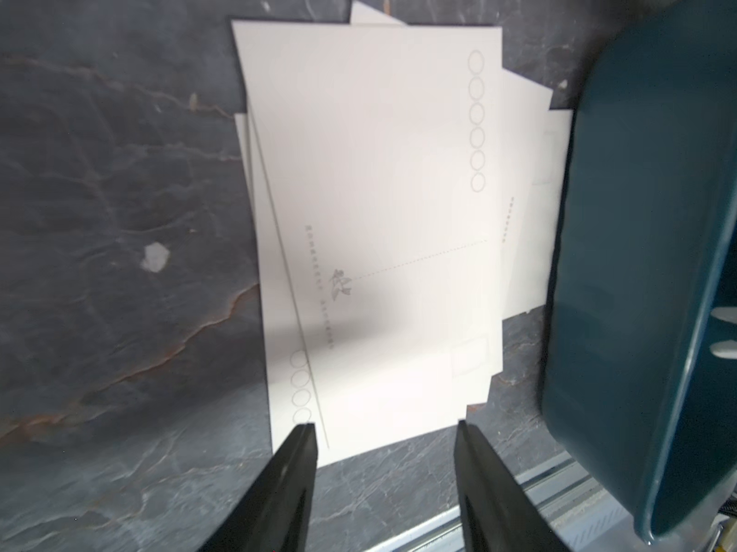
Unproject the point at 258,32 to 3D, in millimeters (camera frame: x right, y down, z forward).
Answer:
(-30, -63, 84)

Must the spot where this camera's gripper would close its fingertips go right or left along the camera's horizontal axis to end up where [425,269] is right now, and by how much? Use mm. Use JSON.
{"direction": "right", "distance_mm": 20}

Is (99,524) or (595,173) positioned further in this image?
(595,173)

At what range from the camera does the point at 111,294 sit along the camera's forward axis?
0.290 ft

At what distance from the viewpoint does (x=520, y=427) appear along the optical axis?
0.623ft

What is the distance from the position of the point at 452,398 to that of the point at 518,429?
69 mm

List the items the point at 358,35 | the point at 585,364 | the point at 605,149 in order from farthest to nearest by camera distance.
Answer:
the point at 585,364, the point at 605,149, the point at 358,35

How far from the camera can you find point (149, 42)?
77 millimetres

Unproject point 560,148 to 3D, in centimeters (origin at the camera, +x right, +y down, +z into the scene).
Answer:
(9.0, -5.6, 13.8)

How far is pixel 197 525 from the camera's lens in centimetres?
11.8

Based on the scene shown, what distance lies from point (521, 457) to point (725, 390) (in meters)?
0.147

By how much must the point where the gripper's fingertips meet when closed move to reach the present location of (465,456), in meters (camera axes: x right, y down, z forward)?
(0.022, -0.001, -0.011)

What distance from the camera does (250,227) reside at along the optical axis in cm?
9.7

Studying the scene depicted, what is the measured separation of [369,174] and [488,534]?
0.326ft

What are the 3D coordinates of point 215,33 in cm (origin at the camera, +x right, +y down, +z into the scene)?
(-4.0, -6.0, 8.1)

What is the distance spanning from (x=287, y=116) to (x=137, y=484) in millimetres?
120

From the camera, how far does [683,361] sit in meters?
0.104

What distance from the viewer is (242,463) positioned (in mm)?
119

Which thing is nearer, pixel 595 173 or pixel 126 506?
pixel 126 506

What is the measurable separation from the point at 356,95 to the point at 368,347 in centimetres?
8.7

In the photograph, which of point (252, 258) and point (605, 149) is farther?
point (605, 149)

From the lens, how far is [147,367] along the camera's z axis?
97mm

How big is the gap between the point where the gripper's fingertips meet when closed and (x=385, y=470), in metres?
0.067

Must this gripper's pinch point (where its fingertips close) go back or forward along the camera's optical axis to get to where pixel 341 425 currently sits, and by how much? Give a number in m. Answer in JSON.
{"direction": "forward", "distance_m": 0.036}

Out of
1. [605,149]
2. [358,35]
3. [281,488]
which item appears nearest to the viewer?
[281,488]

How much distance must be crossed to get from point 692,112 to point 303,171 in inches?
4.91

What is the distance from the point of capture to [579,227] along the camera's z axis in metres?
0.138
